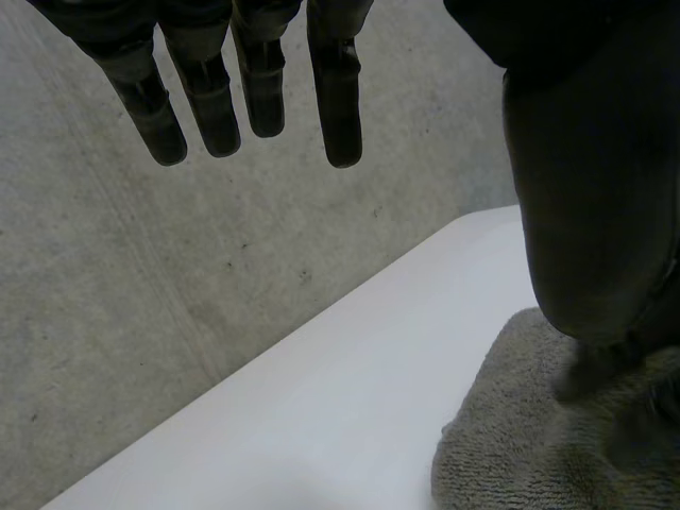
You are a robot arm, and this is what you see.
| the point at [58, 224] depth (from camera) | 53 cm |
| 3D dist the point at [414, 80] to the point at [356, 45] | 16 cm |
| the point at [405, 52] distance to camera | 91 cm |
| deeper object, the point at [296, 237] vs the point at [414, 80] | the point at [414, 80] |
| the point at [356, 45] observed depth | 83 cm |
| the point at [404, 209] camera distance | 88 cm |
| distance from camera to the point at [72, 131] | 55 cm |
